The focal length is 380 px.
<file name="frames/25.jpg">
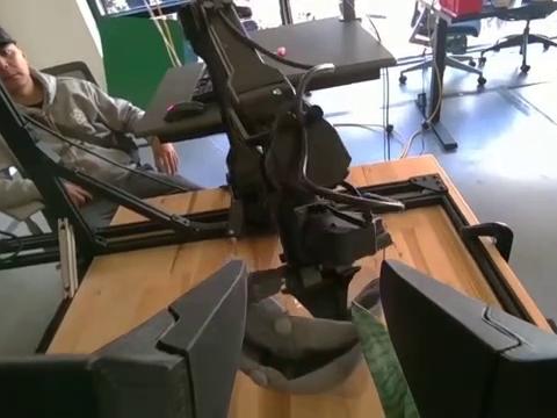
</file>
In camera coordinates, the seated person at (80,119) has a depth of one hundred sixty-four centimetres.
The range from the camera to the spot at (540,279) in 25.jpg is one hundred sixty centimetres.
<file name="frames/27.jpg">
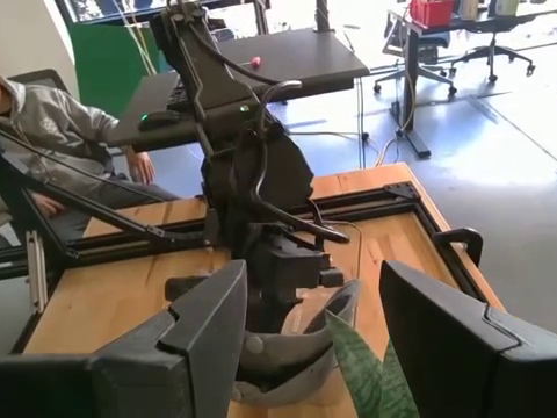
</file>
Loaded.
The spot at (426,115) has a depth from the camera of three hundred seven centimetres.
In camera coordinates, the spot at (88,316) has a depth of sixty-seven centimetres.
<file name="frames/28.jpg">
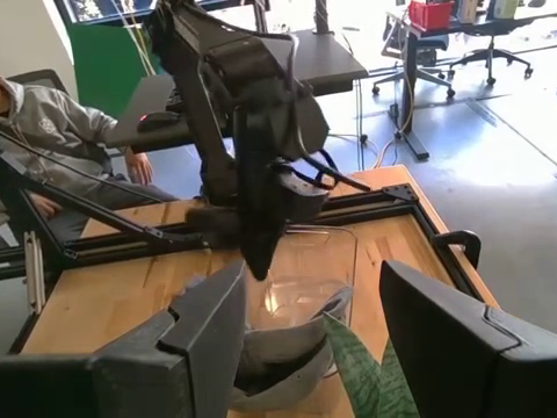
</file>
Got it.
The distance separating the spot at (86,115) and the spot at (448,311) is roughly one hundred ninety-two centimetres.
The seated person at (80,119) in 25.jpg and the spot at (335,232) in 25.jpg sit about one hundred sixty-five centimetres from each other.
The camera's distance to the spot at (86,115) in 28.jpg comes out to one hundred seventy centimetres.
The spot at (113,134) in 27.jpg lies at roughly one hundred twenty-four centimetres from the camera.
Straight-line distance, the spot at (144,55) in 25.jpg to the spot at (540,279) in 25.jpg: two hundred ninety-six centimetres.
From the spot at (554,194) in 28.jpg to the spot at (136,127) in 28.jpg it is two hundred twenty-one centimetres.
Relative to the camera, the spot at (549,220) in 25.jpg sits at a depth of one hundred eighty-five centimetres.
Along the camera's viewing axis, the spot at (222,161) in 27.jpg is thirty-five centimetres out.
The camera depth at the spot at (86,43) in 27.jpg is two hundred ninety-one centimetres.
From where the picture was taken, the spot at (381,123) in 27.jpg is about three hundred six centimetres away.
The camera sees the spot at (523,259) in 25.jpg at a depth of one hundred sixty-nine centimetres.
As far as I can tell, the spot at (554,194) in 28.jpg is two hundred nine centimetres from the camera.
